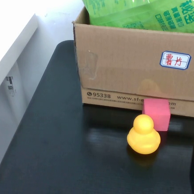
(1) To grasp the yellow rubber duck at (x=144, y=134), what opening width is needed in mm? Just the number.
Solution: 44
